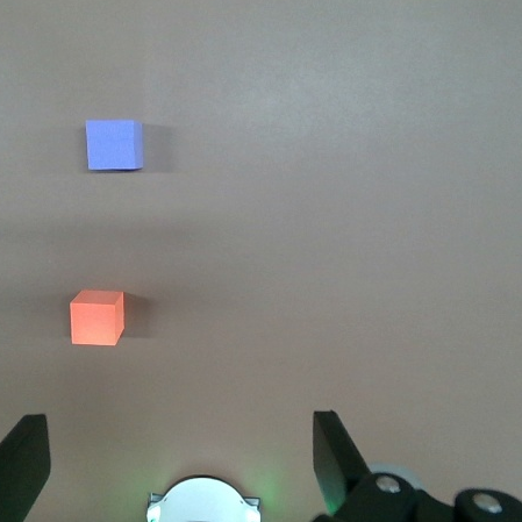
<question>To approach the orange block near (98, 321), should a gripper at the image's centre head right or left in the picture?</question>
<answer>Left</answer>
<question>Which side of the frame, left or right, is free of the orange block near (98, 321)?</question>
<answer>Right</answer>
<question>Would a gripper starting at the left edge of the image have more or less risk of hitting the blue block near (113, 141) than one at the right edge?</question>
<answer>More</answer>
